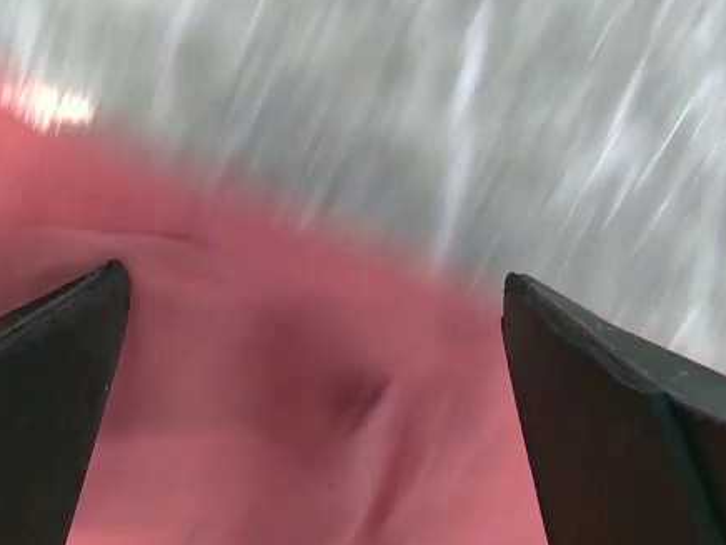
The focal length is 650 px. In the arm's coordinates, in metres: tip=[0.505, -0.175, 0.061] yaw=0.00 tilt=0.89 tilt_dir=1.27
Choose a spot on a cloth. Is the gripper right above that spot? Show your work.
Cloth: pixel (310, 440)
Going straight down, the gripper lands at: (269, 262)
Gap right in the picture: about 0.014 m
Gap up in the picture: about -0.055 m
Picture right, in the arm's axes = (cos(yaw), sin(yaw)) = (cos(0.00), sin(0.00)) = (1.000, 0.000)
Picture up, in the arm's axes = (-sin(yaw), cos(yaw)) = (0.000, 1.000)
Move = gap right * picture right + gap up * picture up = 0.014 * (1.000, 0.000) + (-0.055) * (0.000, 1.000) = (0.014, -0.055) m
Goal = tip + move = (0.505, -0.175) + (0.014, -0.055) = (0.519, -0.230) m
Distance to move = sqrt(0.014^2 + (-0.055)^2) = 0.057 m
Lined up (within 0.02 m)? 0.057 >= 0.02, so no
